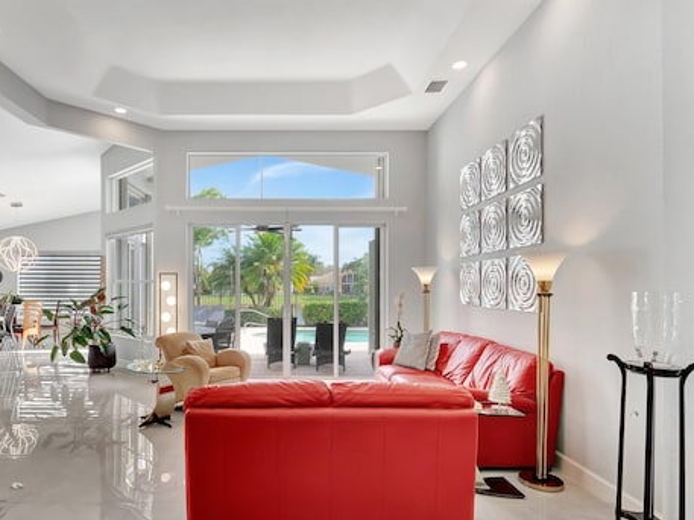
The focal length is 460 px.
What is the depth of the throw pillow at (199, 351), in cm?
508.2
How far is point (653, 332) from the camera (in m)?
2.10
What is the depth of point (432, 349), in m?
4.79
